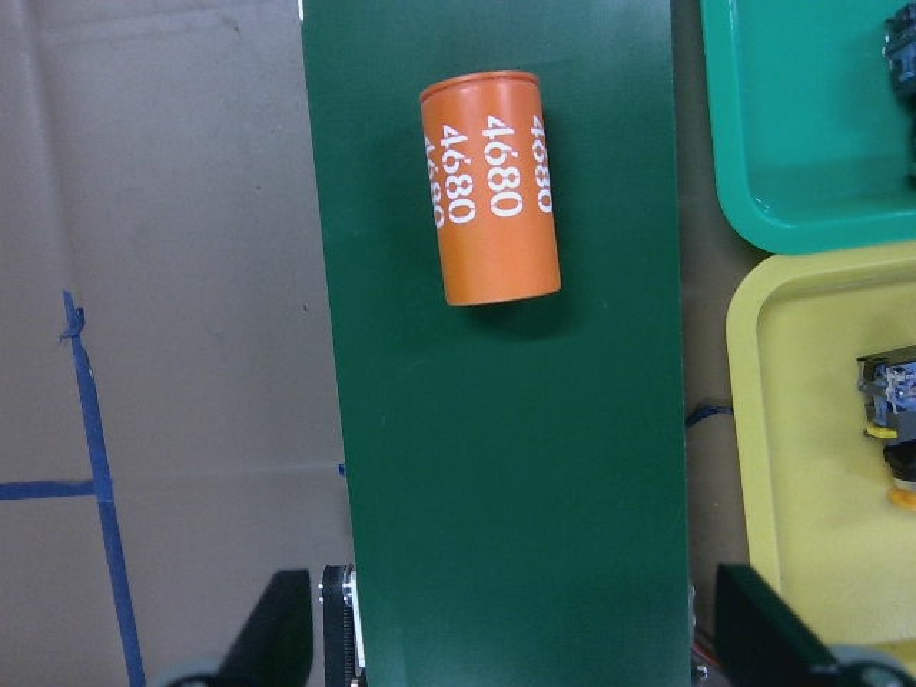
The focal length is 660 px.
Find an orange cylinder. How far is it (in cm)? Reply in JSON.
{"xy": [488, 171], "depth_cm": 23.2}
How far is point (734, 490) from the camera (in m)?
0.36
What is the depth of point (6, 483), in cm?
38.1
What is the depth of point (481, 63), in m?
0.27
